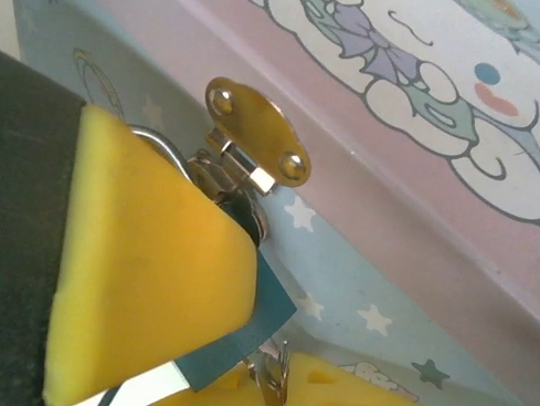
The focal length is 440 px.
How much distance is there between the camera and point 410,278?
0.232 feet

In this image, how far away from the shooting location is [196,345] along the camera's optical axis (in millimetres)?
62

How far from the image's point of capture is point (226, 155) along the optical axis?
8.3cm

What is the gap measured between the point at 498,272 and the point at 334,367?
37 millimetres

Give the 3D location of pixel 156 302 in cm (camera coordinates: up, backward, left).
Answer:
(-1.3, -5.5, 1.4)

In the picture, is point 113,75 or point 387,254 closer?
point 387,254

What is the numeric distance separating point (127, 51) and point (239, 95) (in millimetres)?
31

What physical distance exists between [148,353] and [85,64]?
79 millimetres

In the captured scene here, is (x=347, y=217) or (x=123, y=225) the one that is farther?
(x=347, y=217)

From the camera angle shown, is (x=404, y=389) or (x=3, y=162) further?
(x=404, y=389)

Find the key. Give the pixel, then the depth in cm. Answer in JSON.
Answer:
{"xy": [276, 376], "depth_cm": 8.0}

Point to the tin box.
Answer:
[434, 206]

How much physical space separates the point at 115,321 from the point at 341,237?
43 mm

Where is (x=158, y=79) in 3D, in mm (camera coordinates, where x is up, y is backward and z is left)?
(25, -89, 23)

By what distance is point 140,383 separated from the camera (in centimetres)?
15.9

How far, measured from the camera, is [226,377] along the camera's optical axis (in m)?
0.078

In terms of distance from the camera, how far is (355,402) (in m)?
0.070

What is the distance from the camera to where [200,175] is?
0.087 m

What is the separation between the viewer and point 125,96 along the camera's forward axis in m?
0.102
